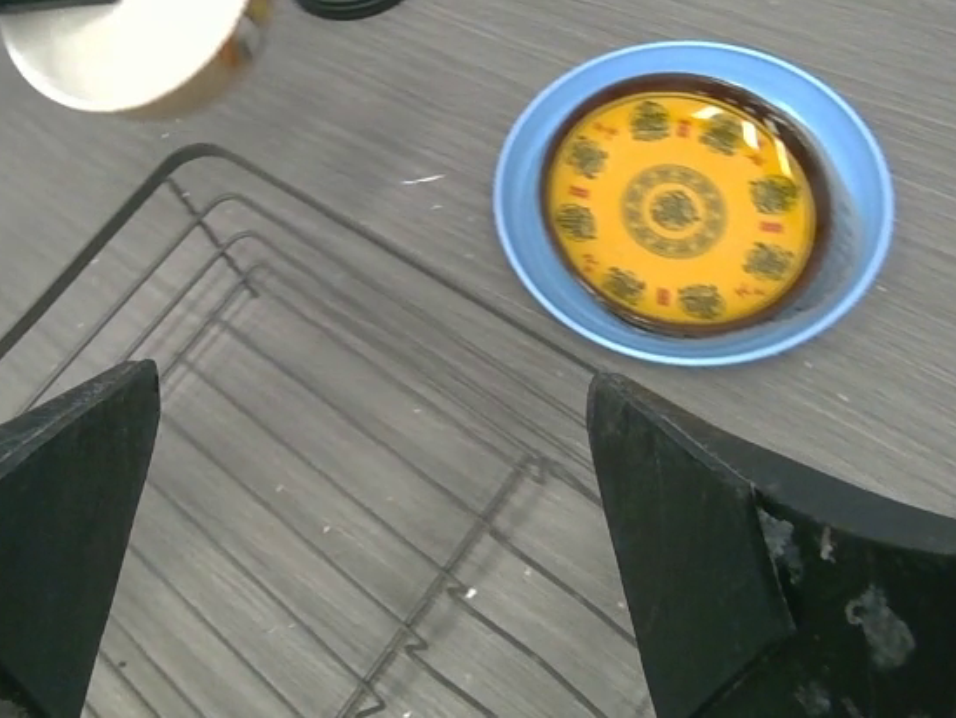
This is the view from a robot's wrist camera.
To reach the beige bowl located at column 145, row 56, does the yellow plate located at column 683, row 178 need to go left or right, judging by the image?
Left.
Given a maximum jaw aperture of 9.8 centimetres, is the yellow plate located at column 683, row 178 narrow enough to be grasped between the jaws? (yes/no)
No.
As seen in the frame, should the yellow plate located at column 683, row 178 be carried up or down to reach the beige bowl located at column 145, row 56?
Up.
